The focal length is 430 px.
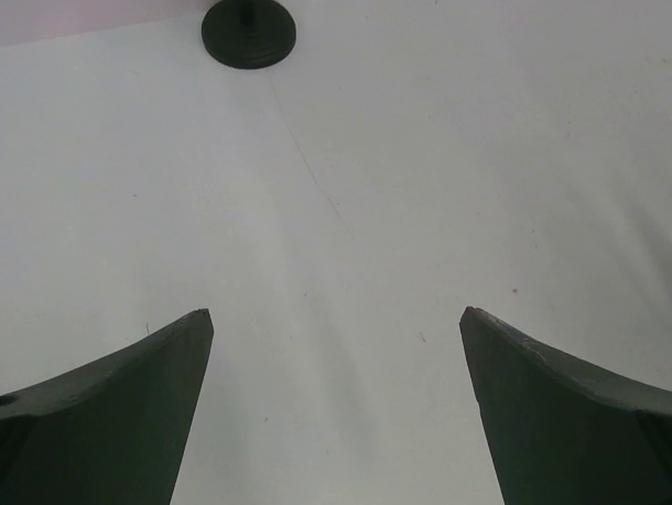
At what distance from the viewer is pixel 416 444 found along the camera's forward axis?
1.147ft

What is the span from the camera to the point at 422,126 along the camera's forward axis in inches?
19.10

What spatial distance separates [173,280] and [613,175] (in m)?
0.48

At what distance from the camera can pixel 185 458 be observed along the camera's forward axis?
33.6 cm

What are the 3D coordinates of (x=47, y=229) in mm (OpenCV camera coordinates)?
(-273, -21, 408)

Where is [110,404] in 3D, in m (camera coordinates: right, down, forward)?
(-0.045, 0.030, 0.086)

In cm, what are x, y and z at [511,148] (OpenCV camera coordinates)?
(19.7, -11.7, 48.0)

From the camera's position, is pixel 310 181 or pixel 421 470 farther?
pixel 310 181

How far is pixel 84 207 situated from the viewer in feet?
1.38

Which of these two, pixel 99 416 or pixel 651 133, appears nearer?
pixel 99 416

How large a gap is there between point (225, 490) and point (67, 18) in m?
0.53

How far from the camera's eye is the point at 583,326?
15.73 inches

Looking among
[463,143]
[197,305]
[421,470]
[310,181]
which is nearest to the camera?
[421,470]

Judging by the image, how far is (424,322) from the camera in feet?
1.29

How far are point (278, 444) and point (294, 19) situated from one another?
49.2cm

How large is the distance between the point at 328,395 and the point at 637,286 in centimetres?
32.4

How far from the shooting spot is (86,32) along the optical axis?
513 millimetres

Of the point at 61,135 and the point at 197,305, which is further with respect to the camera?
the point at 61,135

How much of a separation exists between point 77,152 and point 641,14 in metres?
0.74

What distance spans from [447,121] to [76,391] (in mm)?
479

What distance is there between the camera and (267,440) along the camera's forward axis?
0.34 m

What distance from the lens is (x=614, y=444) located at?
0.07 m

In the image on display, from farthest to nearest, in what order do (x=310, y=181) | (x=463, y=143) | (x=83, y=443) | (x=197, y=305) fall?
1. (x=463, y=143)
2. (x=310, y=181)
3. (x=197, y=305)
4. (x=83, y=443)
